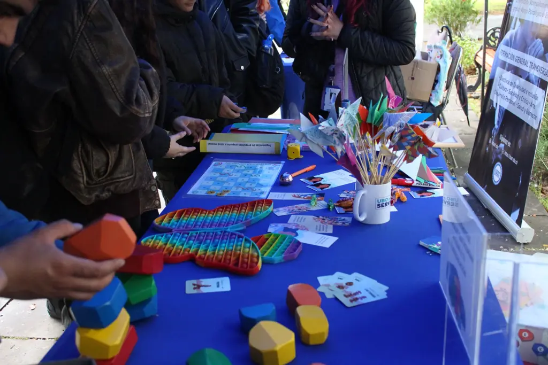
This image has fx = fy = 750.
Question: Say how far the rainbow pop-it fidget toy @ (214, 217) is from the spot at pixel (129, 72).
Answer: 42 cm or so.

Question: Checking: how far is the spot at pixel (284, 209) from the backpack @ (264, 80)?
Answer: ~133 cm

Question: What's nearer the camera in this picture, the backpack @ (264, 80) or the rainbow pop-it fidget toy @ (214, 217)?
Answer: It looks like the rainbow pop-it fidget toy is nearer.

Question: Tell me: the spot at pixel (129, 72) or the spot at pixel (284, 209), which is nearer the camera?
Answer: It's the spot at pixel (129, 72).

Question: Pick the nearer of the spot at pixel (324, 50) and the spot at pixel (174, 15).
Answer: The spot at pixel (174, 15) is closer.

Question: I'd like to know the distance between the spot at pixel (324, 50) and the spot at pixel (174, 15).
Answer: They're about 75 cm apart.

